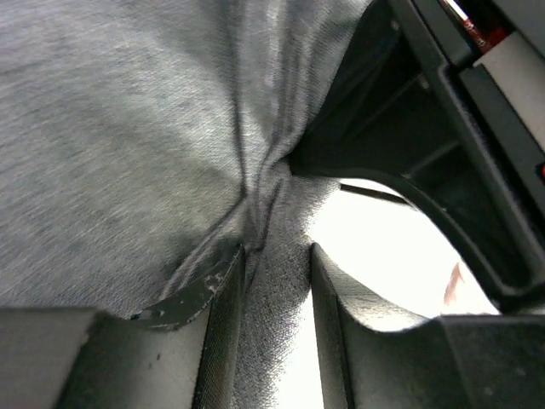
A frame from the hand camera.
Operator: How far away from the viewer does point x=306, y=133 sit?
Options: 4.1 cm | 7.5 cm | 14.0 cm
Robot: 14.0 cm
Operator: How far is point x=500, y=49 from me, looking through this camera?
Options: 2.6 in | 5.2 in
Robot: 2.6 in
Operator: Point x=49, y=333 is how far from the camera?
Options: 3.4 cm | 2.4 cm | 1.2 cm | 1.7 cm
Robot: 3.4 cm
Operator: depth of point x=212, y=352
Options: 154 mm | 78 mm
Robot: 78 mm
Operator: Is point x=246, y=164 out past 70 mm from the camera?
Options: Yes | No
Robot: Yes
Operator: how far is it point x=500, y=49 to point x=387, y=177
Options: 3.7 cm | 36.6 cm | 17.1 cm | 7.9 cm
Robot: 3.7 cm
